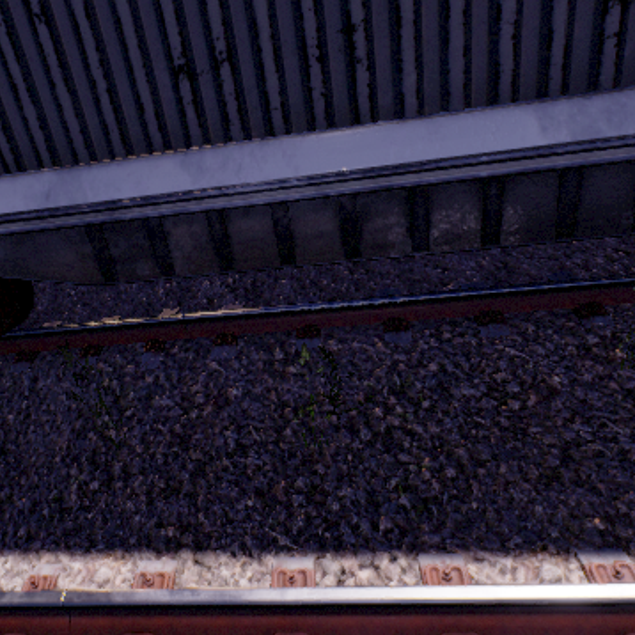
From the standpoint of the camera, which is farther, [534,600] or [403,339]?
[403,339]

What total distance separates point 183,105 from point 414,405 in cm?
255

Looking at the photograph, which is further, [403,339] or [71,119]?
[403,339]

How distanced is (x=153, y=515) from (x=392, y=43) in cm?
318

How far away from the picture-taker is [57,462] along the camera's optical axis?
3.95 meters

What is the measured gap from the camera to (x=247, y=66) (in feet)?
11.3

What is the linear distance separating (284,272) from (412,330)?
155 centimetres

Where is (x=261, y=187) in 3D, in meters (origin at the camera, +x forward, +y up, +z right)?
(3.64, 0.86, -0.38)

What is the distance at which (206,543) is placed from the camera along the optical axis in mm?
3230

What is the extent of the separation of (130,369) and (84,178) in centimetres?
164

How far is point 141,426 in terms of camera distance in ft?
13.6

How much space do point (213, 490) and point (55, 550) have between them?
0.96 m

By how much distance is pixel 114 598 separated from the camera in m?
2.77

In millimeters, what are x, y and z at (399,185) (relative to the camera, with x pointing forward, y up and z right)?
(3645, 853, 505)

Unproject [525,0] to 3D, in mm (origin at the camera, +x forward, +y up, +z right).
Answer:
(3273, 1826, 1178)

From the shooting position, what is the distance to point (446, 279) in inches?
205

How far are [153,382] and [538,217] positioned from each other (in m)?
3.03

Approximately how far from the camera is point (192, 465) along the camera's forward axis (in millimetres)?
3816

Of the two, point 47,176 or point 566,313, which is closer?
point 47,176

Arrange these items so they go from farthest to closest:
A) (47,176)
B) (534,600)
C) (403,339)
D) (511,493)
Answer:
(403,339) → (47,176) → (511,493) → (534,600)

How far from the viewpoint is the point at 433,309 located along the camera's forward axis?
468 centimetres

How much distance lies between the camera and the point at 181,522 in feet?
11.1

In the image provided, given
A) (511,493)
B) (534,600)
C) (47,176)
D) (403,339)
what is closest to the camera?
(534,600)
